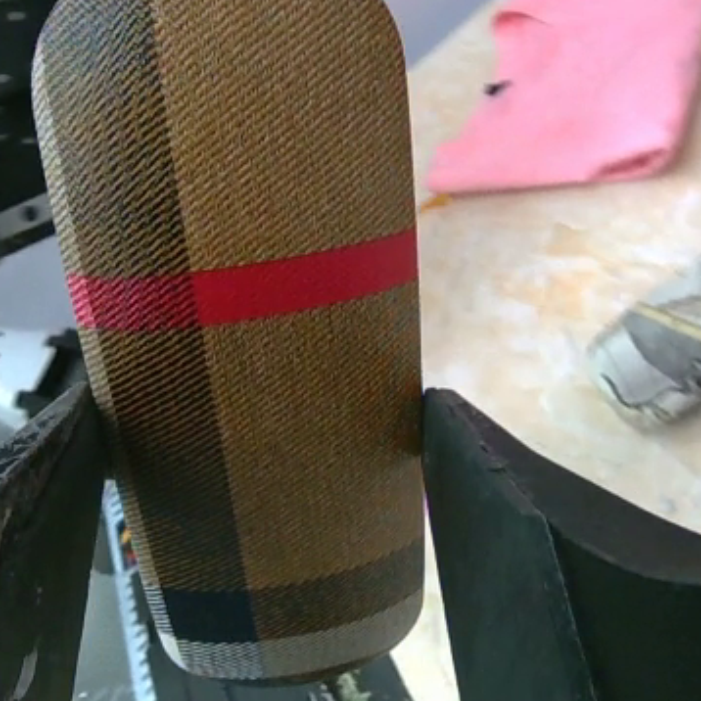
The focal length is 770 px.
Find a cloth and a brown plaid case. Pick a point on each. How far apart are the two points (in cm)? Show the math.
Cloth: at (590, 96), depth ≈ 55.7 cm
Brown plaid case: at (224, 100), depth ≈ 11.4 cm
Gap in the image plane ≈ 25.4 cm
Depth gap = 55.7 - 11.4 = 44.3 cm
Straight-line distance = √(gap in the image plane² + depth gap²) = √(25.4² + 44.3²) = 51.1 cm
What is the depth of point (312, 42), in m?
0.12
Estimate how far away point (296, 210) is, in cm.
12.1
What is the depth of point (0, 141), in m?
0.26
